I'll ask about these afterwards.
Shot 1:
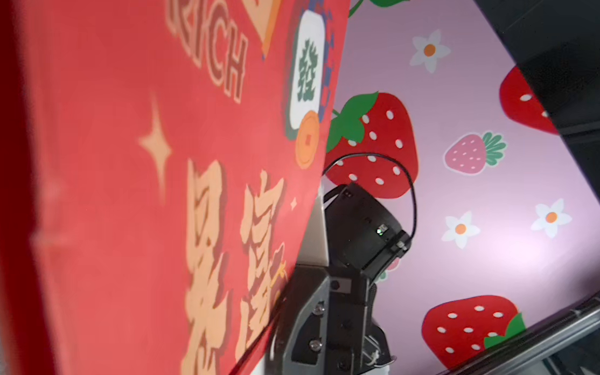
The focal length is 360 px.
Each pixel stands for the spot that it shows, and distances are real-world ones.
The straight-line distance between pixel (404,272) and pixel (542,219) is 8.9 inches.
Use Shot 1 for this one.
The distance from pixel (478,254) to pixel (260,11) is 28.4 inches.
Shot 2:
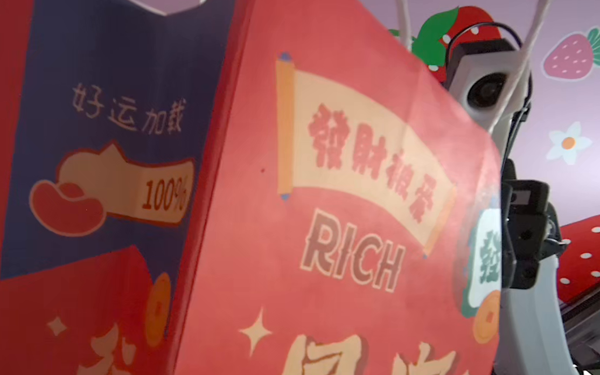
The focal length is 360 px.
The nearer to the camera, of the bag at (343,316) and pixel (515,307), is the bag at (343,316).
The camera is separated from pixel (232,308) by 3.1 inches.
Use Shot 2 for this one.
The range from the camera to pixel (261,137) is 3.5 inches.
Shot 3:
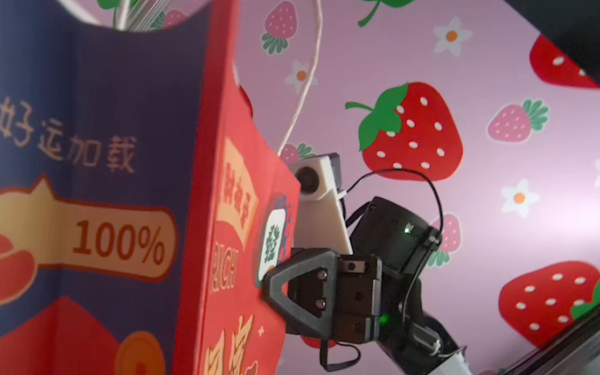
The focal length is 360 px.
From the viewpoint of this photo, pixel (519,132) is 29.8 inches away.
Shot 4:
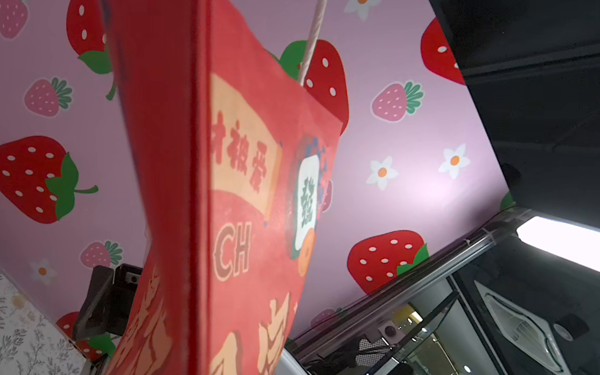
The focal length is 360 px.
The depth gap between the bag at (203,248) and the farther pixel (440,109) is 28.4 inches.
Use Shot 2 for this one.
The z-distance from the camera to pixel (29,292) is 3.4 inches.
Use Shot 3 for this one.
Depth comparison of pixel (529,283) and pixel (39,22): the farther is pixel (529,283).
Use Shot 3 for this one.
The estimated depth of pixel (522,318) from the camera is 29.1 inches.
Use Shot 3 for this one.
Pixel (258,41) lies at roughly 30.2 inches from the camera.
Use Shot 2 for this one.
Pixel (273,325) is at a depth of 3.6 inches.
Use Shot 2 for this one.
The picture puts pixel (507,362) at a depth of 17.0 inches.
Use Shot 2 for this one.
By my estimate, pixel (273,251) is 3.5 inches from the camera.
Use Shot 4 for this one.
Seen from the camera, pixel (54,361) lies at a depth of 22.1 inches.
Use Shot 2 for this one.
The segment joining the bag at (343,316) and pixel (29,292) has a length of 3.7 inches.
